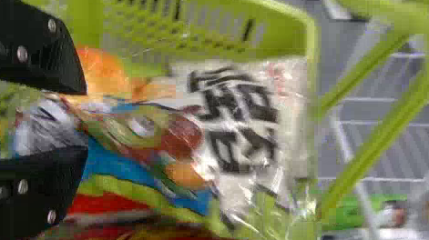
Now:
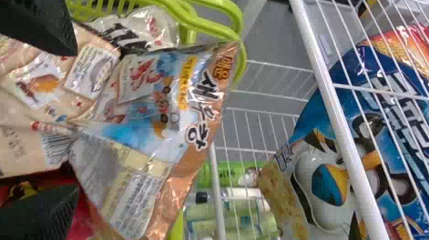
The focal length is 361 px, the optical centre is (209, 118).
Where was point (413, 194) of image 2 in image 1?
out of view
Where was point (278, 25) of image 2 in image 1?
hidden
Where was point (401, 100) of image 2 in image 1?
out of view
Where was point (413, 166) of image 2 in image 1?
out of view
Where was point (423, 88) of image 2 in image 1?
out of view
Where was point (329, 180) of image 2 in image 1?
out of view
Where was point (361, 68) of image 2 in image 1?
out of view
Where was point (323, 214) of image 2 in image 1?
out of view
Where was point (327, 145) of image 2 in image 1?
out of view
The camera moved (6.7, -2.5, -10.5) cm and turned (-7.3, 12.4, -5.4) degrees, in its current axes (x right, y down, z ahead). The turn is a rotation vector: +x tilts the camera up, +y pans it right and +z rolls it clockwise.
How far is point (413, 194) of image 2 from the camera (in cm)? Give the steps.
Match in image 1: out of view, so can't triangulate
Depth ≈ 37.1 cm
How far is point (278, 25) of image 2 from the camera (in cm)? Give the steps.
Match in image 1: hidden, so can't triangulate
Depth ≈ 199.8 cm
